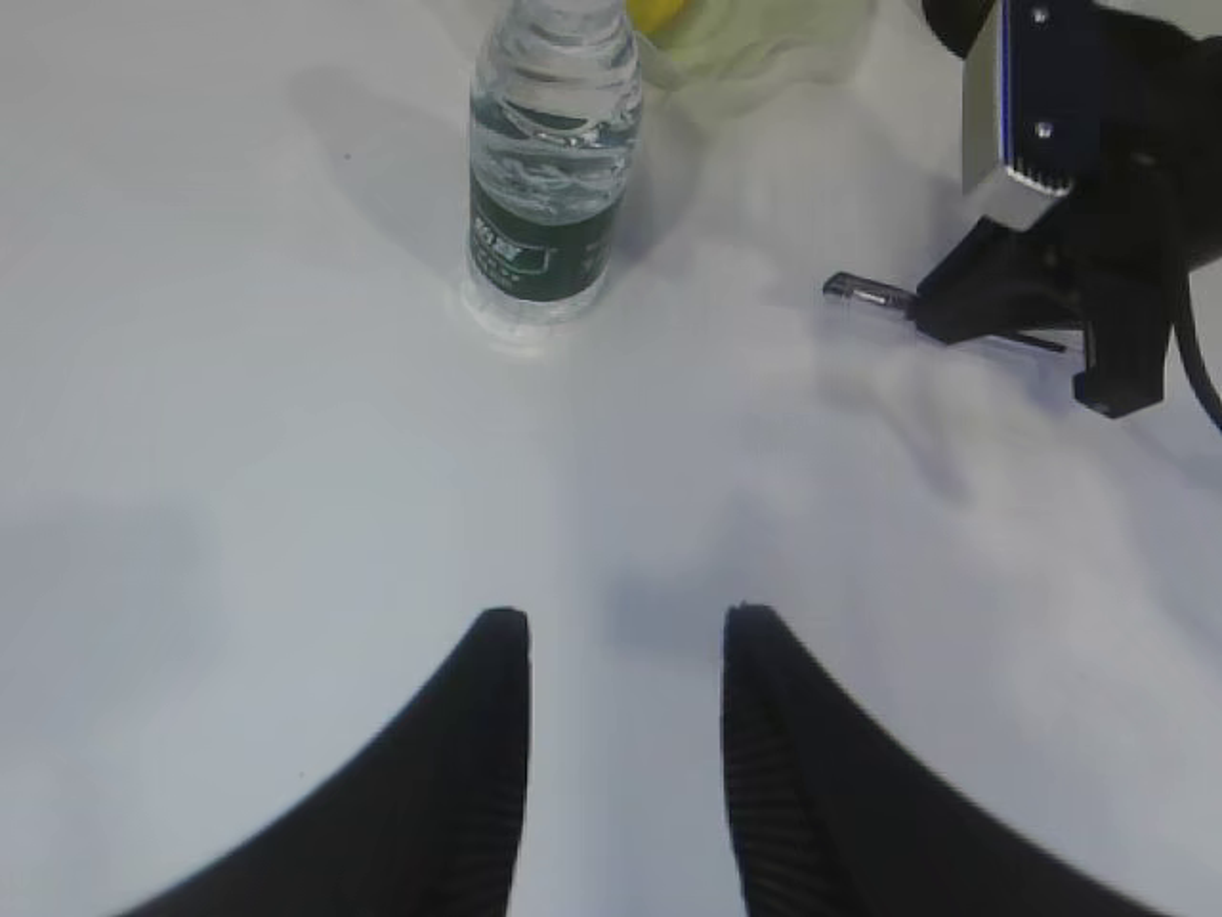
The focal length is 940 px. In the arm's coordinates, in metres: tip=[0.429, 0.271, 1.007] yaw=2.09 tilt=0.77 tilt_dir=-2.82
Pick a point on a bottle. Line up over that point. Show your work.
Bottle: pixel (558, 71)
Where the gripper would land: (493, 759)
Error right in the image ~ -0.002 m
Error up in the image ~ 0.186 m
Image right, in the arm's axes = (cos(yaw), sin(yaw)) = (cos(2.09), sin(2.09)) = (-0.496, 0.868)
Image up, in the arm's axes = (-sin(yaw), cos(yaw)) = (-0.868, -0.496)
Move = error right * image right + error up * image up = -0.002 * (-0.496, 0.868) + 0.186 * (-0.868, -0.496) = (-0.160, -0.094) m
New position = tip + move = (0.429, 0.271) + (-0.160, -0.094) = (0.269, 0.177) m
Distance to move = sqrt((-0.160)**2 + (-0.094)**2) = 0.186 m
Lined up before moving (within 0.02 m)? 0.186 >= 0.02, so no
